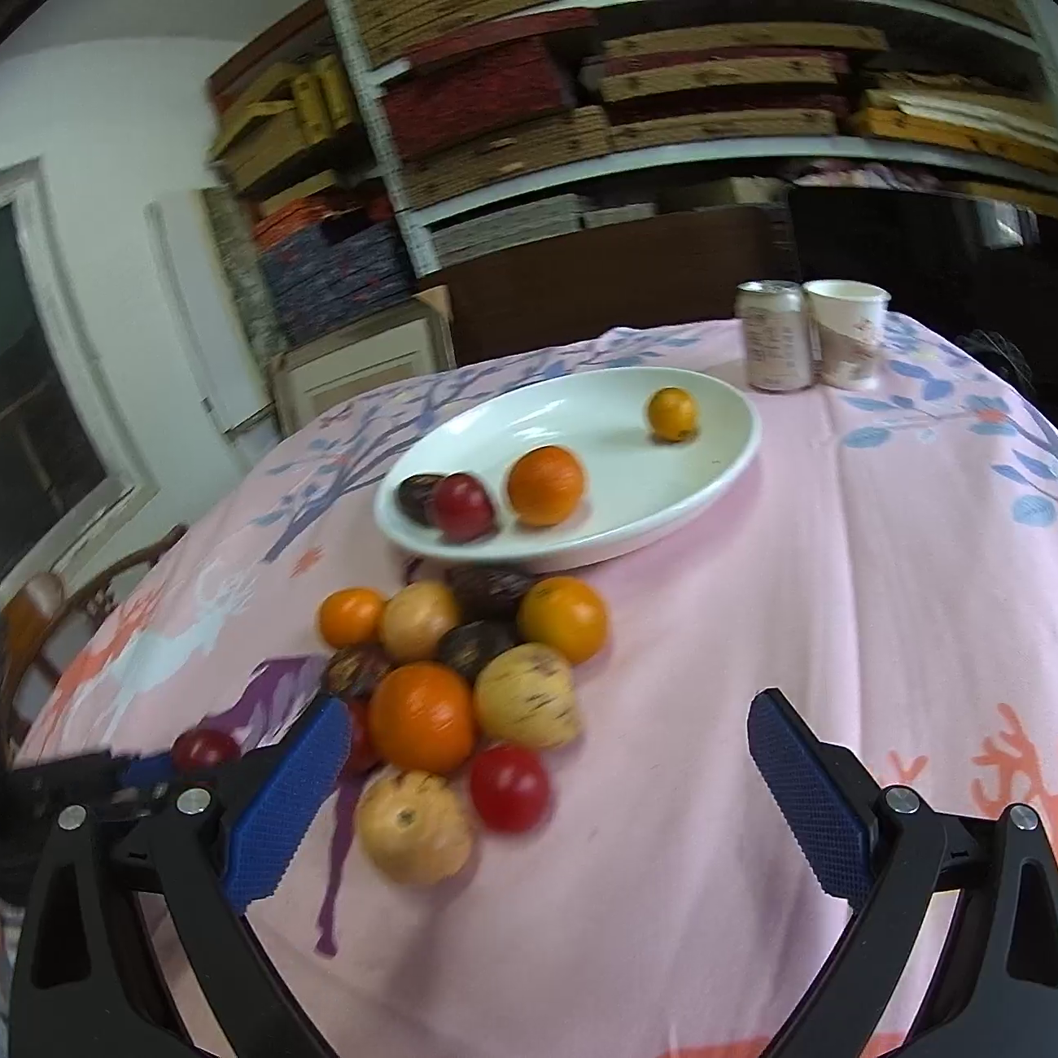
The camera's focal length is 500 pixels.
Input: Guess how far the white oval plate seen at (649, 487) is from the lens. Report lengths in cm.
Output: That's 30.6 cm.
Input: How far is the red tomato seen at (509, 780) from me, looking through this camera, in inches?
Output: Depth: 6.1 in.
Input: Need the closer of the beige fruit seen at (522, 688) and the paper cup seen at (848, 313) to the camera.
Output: The beige fruit is closer.
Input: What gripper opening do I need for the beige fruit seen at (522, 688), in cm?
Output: 3.6 cm
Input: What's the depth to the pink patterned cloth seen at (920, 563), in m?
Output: About 0.194 m.
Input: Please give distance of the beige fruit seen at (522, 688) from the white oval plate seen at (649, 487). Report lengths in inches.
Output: The distance is about 6.9 in.
